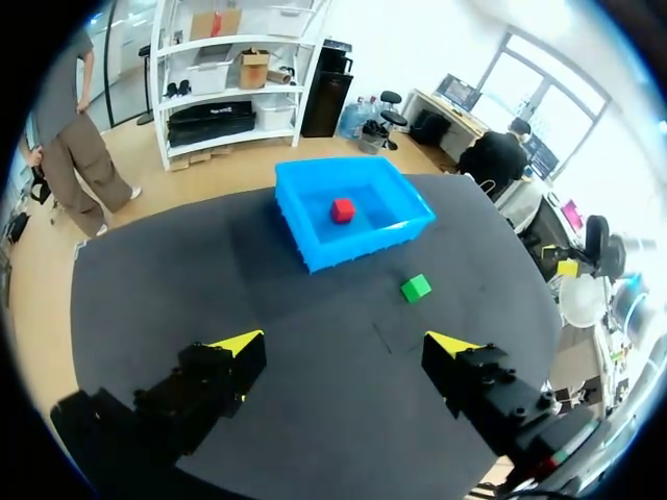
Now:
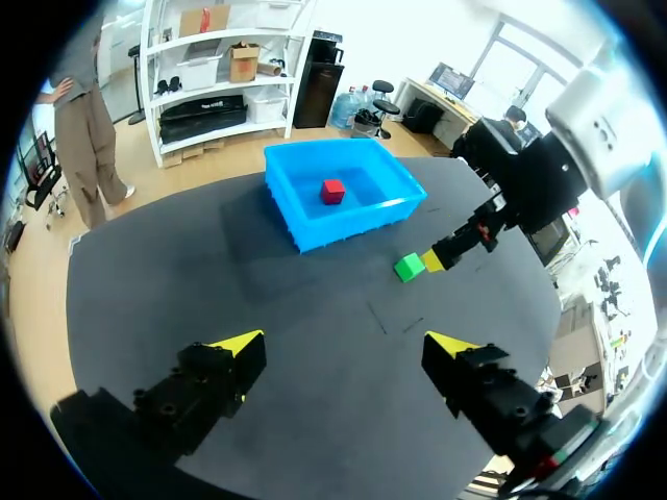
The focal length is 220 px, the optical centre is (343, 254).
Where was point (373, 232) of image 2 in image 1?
[381, 252]
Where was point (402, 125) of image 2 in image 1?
[409, 136]
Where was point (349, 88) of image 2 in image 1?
[358, 98]
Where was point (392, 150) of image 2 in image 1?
[399, 164]
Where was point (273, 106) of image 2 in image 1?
[281, 114]
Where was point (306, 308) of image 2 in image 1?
[314, 328]
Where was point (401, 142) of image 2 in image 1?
[408, 153]
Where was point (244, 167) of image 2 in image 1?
[251, 175]
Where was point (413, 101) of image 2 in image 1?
[420, 112]
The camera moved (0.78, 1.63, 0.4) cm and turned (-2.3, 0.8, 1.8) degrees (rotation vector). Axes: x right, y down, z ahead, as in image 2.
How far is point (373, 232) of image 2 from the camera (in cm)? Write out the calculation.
Match in image 1: (381, 252)
Lens distortion: small
With the camera's turn undone = (381, 252) rotated by (2.3, -0.8, -1.8) degrees = (378, 242)
Parallax in y = 242 − 232 = 10 px
Pixels from centre = 242 − 254 = -12 px
Depth = (focal length × move down − pixels from centre × move ahead) ÷ parallax = (220 × 1.63 − (-12) × 0.4) ÷ 10 = (358.6 − (-4.8)) ÷ 10 = 363.4 ÷ 10 = 36.3 cm
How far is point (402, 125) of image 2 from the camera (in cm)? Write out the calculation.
Match in image 1: (409, 136)
Lens distortion: too large to triangulate
Estimated depth ≈ 246.0 cm
